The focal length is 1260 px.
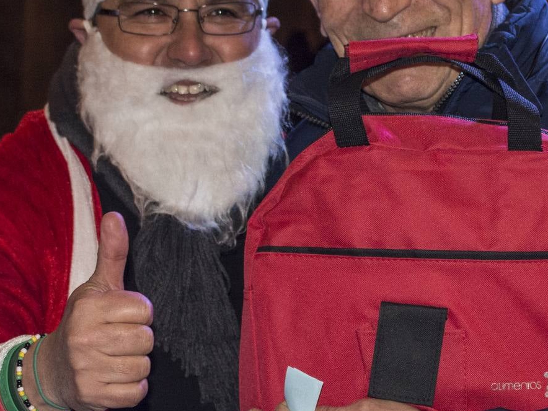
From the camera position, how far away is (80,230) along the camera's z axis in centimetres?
189

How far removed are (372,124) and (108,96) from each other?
68 cm

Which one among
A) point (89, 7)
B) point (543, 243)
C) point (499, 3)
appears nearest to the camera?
point (543, 243)

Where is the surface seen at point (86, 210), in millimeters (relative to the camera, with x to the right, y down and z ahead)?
(-280, 7, 1915)

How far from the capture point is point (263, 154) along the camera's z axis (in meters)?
2.12

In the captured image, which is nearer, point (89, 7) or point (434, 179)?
point (434, 179)

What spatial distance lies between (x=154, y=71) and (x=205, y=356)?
51 cm

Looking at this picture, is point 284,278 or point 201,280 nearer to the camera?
point 284,278

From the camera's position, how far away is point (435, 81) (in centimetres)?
168

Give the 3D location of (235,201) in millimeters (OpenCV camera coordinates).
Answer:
(-63, -6, 2067)

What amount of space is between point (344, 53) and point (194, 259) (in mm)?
422

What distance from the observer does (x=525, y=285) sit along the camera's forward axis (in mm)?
1418

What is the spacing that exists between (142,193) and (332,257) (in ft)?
2.07

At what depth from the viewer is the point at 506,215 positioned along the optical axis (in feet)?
4.70

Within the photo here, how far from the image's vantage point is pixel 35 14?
10.4 m

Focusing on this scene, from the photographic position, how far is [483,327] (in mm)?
1427

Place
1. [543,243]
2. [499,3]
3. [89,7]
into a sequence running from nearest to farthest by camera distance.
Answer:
[543,243] → [499,3] → [89,7]

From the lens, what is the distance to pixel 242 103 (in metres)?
2.12

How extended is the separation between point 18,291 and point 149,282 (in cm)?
23

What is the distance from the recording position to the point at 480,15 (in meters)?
1.73

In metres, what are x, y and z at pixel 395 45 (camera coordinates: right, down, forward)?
(0.14, -0.19, 1.47)

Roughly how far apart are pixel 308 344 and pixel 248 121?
69 centimetres

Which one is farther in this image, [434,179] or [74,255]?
[74,255]
